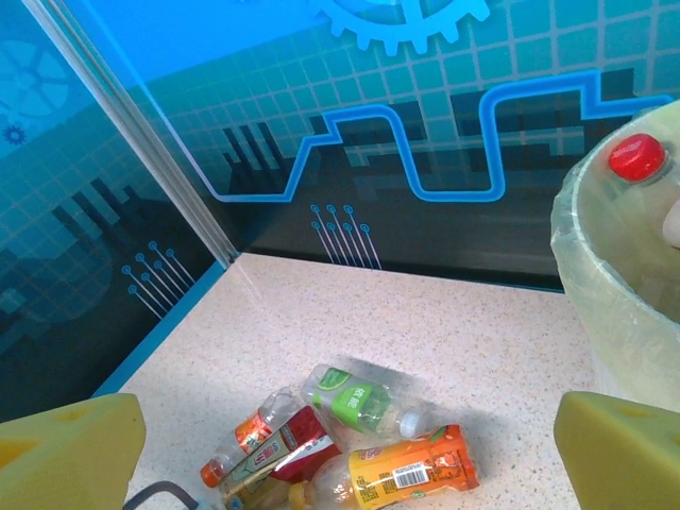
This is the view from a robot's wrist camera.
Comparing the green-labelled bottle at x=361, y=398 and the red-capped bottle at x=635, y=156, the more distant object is the green-labelled bottle.
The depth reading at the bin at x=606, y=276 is 22.1 centimetres.
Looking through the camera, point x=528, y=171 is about 48.9 centimetres away.
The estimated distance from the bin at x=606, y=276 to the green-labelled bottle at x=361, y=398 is 33.8 centimetres.
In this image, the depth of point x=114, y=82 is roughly 76.7 centimetres.
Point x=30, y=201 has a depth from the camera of 70.1 centimetres.
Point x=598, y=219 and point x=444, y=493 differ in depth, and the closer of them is point x=598, y=219.
